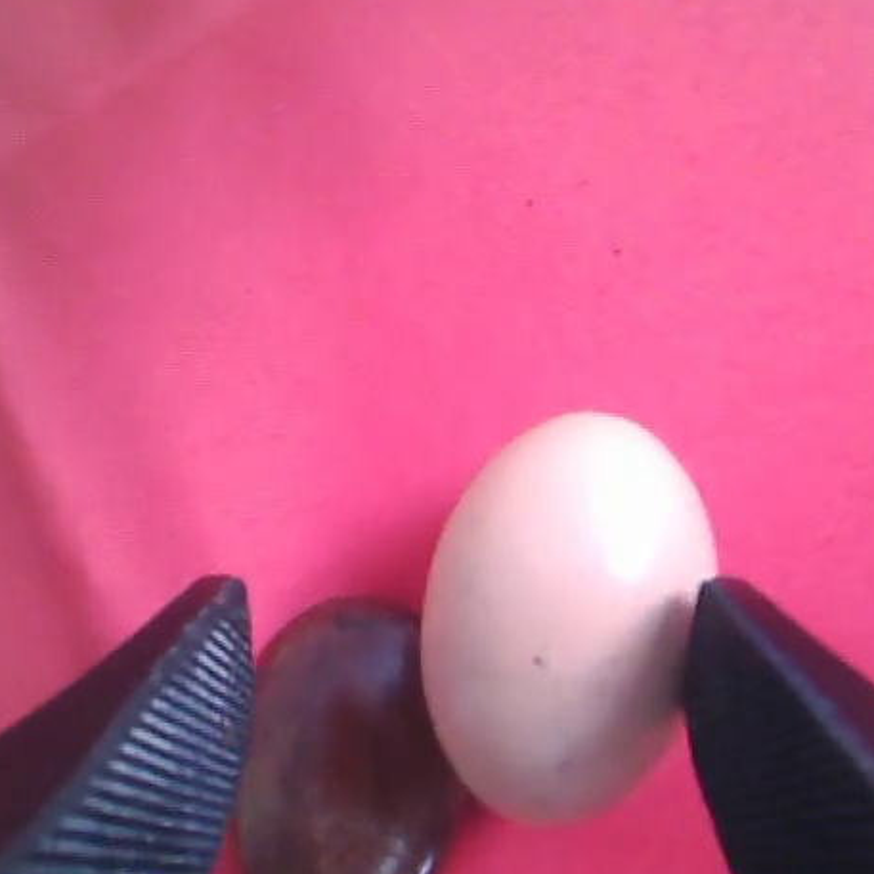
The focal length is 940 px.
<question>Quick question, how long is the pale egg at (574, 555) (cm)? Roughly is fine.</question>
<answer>Best guess, 5 cm.</answer>
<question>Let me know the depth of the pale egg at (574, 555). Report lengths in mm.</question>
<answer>The pale egg at (574, 555) sits about 116 mm away.</answer>
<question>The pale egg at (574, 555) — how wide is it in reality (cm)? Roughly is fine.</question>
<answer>Best guess: 3 cm.</answer>
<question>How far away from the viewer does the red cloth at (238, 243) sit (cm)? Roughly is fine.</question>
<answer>Roughly 17 cm.</answer>
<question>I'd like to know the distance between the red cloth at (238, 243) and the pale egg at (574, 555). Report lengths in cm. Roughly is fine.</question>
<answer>About 9 cm.</answer>
